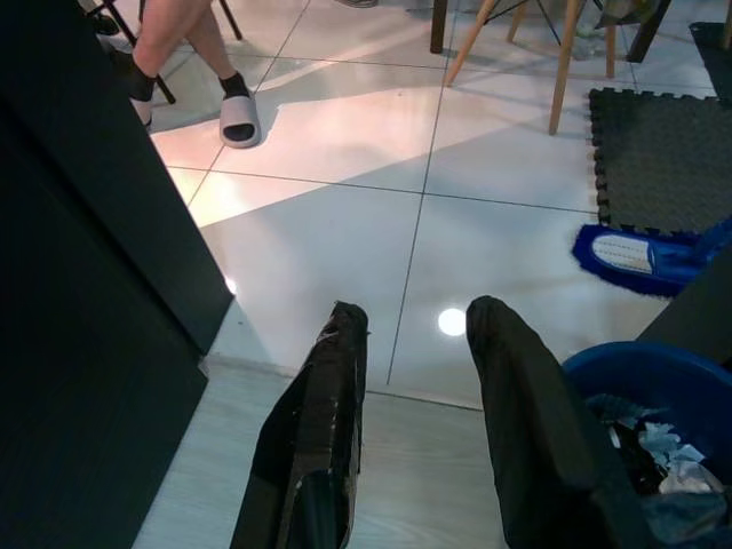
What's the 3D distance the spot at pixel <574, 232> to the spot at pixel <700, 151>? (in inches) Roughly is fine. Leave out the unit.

17

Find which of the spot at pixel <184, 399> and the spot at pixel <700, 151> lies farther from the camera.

spot at pixel <700, 151>

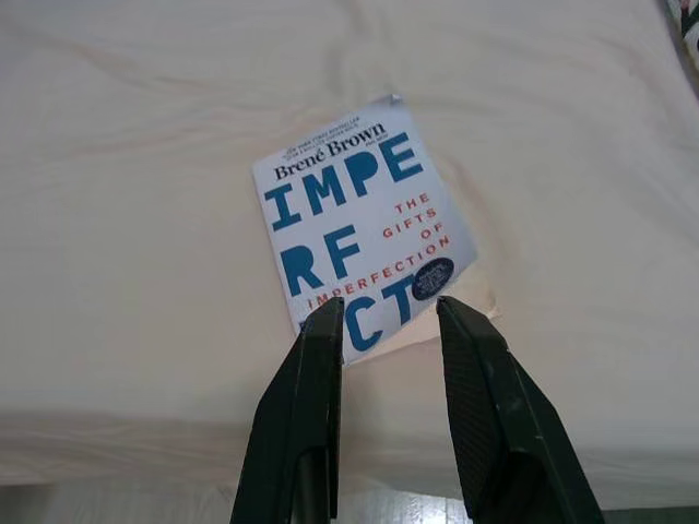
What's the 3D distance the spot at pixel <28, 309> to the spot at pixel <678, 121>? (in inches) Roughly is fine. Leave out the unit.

22

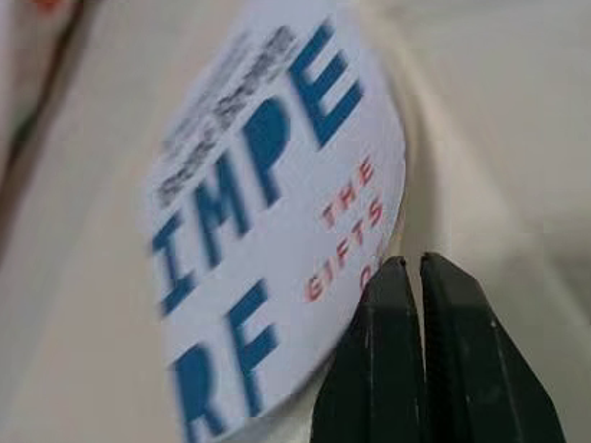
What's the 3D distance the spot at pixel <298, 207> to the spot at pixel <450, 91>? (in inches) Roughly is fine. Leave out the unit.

3

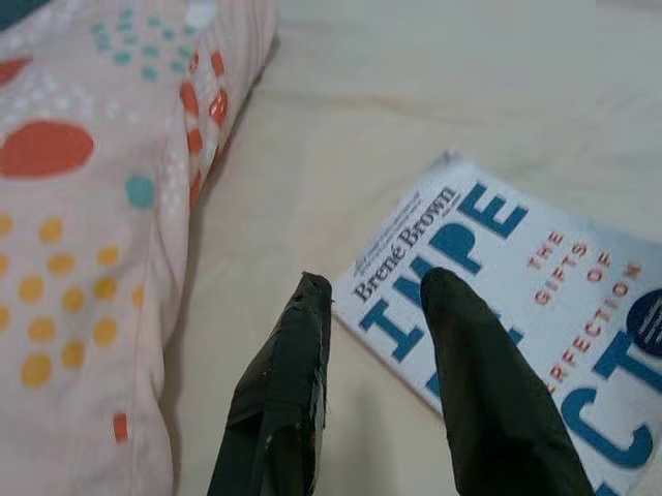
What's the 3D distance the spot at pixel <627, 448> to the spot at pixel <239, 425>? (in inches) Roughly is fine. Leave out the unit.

8

